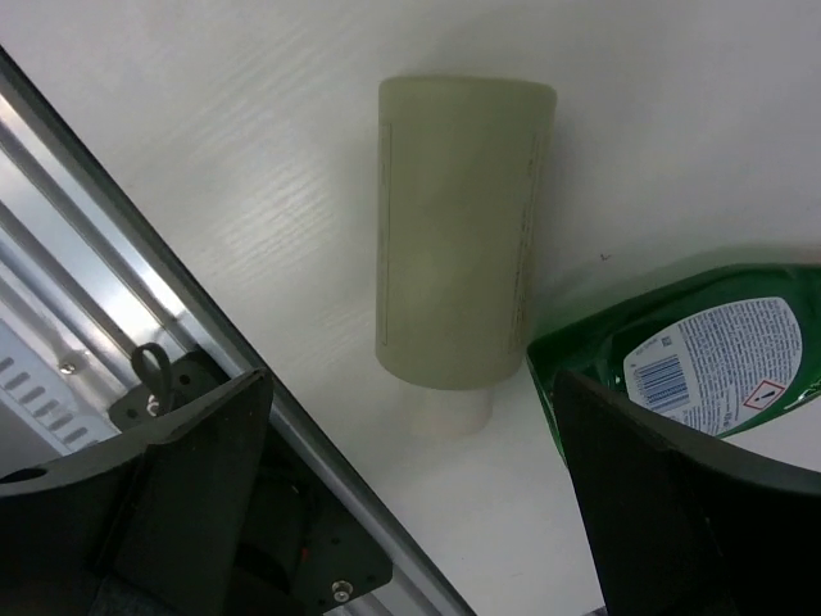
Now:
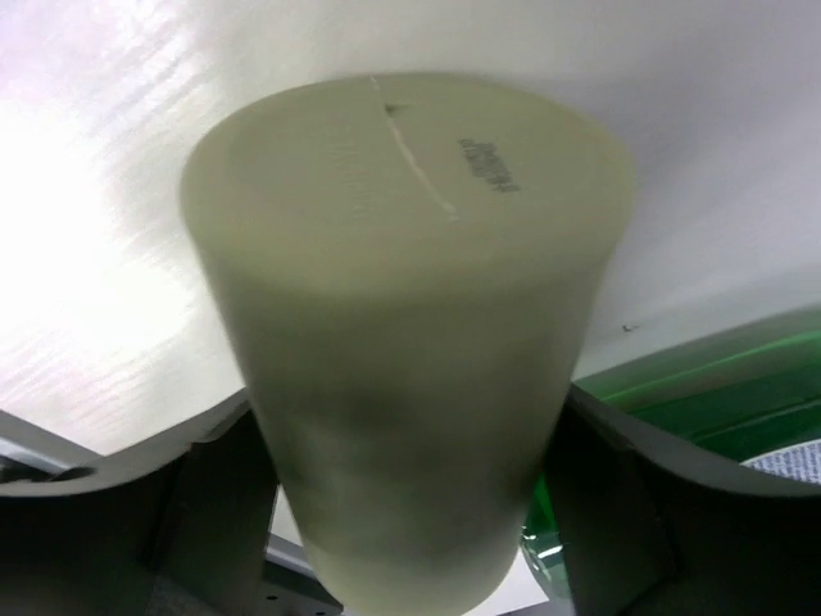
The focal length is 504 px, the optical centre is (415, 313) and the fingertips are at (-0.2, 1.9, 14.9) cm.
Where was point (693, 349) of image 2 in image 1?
[644, 278]
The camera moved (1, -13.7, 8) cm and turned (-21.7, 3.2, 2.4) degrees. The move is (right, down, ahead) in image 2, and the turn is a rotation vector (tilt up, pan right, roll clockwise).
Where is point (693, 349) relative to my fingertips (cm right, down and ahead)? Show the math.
Same point in image 1: (644, 278)
Lens distortion: small
Without the rotation = (644, 278) rotated by (21.7, -3.2, -2.4) degrees = (627, 64)
Parallax in y = 64 - 349 = -285 px
Pixels from centre = 64 - 313 = -249 px
Depth = (focal length · move down - pixels from centre · move ahead) / parallax = (504 · (-13.7) - (-249) · 8) / (-285) = (-6904.8 - (-1992)) / (-285) = -4912.8 / (-285) = 17.2 cm
Right of the camera = (x - centre x) · depth / focal length = (693 - 415) · 17.2 / 504 = 9.5 cm
Down from the camera = (y - centre y) · depth / focal length = (349 - 313) · 17.2 / 504 = 1.2 cm
Offset = (right, down, depth) - fingertips = (9.5, 1.2, 17.2) - (-0.2, 1.9, 14.9) = (9.7, -0.7, 2.3) cm
Would the fingertips close on that exact spot? no
